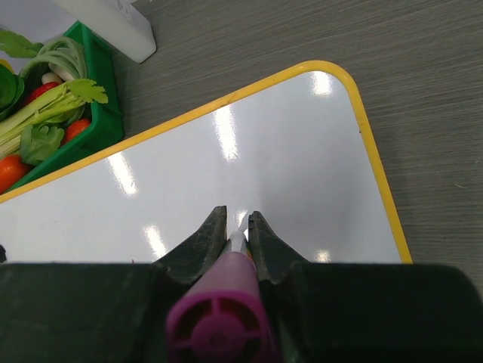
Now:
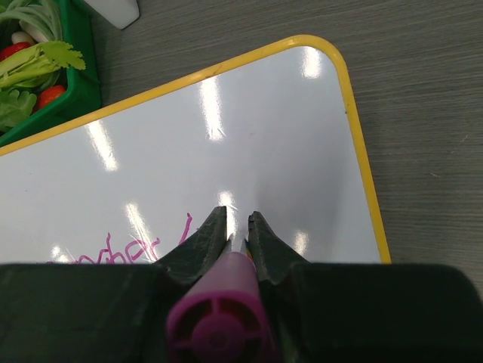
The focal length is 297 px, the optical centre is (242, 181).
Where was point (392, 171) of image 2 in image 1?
[414, 184]
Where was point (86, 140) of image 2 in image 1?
[109, 171]
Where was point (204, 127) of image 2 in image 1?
[221, 152]
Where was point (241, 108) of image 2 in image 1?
[255, 132]
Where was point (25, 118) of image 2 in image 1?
[54, 151]
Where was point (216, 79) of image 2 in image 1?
[230, 106]
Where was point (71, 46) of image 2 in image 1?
[94, 82]
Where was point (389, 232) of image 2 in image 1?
[416, 248]
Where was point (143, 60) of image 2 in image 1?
[160, 90]
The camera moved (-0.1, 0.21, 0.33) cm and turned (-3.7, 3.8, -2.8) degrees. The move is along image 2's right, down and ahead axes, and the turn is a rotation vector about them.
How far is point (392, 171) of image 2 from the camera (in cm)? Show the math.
In image 1: (414, 184)
Lens distortion: small
Corrected for the turn = (414, 184) rotated by (3.7, -3.8, 2.8) degrees = (389, 173)
Shift in x = 389 - 392 = -3 px, too small to triangulate
Depth by eye ≈ 26.7 cm
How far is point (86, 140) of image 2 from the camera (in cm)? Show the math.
In image 1: (109, 171)
Lens distortion: small
Corrected for the turn = (109, 171) rotated by (3.7, -3.8, 2.8) degrees = (85, 144)
Shift in y = 144 - 140 = 4 px, too small to triangulate
Depth by eye ≈ 20.2 cm
